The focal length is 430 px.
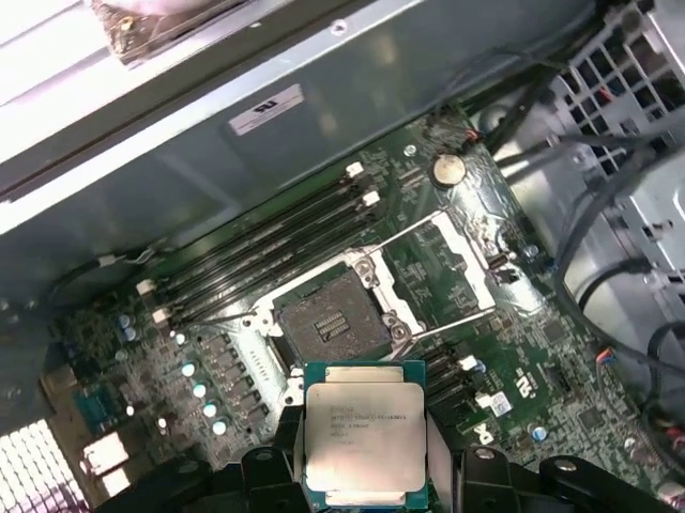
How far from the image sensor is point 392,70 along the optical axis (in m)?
0.191

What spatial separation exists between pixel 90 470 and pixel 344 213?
0.696 ft

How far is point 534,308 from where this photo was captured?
0.270 m

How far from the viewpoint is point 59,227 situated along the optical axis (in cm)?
16.7

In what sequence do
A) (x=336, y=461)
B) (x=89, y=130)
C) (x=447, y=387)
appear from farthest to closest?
(x=447, y=387) → (x=336, y=461) → (x=89, y=130)

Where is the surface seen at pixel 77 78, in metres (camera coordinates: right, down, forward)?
(-0.188, -0.131, 0.301)

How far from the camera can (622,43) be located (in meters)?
0.217

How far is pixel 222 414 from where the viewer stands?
10.66 inches

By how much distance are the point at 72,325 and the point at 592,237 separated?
1.149 ft

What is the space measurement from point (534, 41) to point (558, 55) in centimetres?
2.2

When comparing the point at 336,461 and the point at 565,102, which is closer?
the point at 336,461

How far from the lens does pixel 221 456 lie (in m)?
0.269

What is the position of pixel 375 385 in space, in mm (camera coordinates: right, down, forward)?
(13, 46, 156)

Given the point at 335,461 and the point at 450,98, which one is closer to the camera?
the point at 335,461

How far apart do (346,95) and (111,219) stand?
0.119 m

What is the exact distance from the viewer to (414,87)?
0.747 ft

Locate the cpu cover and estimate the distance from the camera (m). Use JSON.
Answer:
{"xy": [444, 262], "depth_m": 0.272}

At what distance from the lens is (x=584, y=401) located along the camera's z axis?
0.874ft
